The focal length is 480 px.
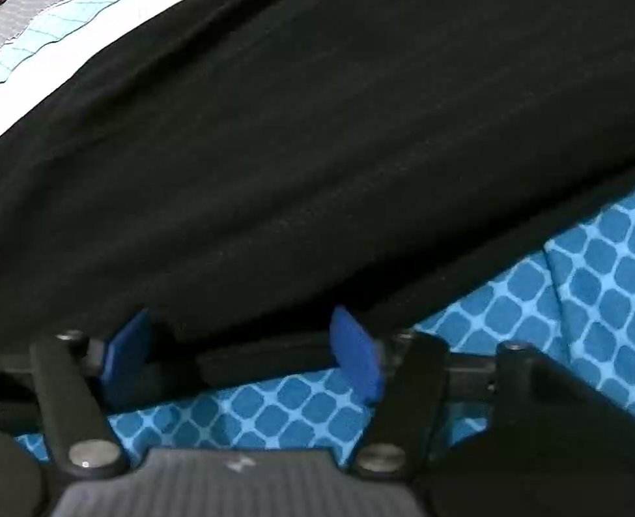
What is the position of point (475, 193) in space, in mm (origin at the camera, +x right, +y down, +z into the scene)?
(47, -18, 138)

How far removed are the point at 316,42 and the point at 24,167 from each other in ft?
0.58

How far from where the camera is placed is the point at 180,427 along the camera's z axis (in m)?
0.15

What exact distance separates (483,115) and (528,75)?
23 millimetres

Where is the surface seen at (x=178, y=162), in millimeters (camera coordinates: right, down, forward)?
(-58, -40, 194)

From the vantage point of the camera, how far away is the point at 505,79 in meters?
0.14

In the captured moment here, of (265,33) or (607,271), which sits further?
(265,33)

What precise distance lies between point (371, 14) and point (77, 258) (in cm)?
16.3

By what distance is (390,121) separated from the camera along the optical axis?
0.16m

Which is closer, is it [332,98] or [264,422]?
[264,422]

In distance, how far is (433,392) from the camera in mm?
80

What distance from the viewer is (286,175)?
0.17 metres

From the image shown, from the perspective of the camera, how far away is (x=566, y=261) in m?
0.13

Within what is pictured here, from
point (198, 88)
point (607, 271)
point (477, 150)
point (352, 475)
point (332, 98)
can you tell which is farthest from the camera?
point (198, 88)

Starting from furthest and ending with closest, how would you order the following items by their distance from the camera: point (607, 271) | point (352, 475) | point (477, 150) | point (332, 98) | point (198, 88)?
point (198, 88) > point (332, 98) > point (477, 150) > point (607, 271) > point (352, 475)

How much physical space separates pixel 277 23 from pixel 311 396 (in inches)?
6.24

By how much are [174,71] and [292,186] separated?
108 mm

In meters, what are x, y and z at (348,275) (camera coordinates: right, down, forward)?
(0.009, 0.005, 0.145)

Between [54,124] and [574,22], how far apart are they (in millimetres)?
256

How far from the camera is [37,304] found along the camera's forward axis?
0.588 feet

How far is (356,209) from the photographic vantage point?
0.15m

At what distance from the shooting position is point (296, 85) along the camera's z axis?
18.3cm

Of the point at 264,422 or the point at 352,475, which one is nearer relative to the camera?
the point at 352,475
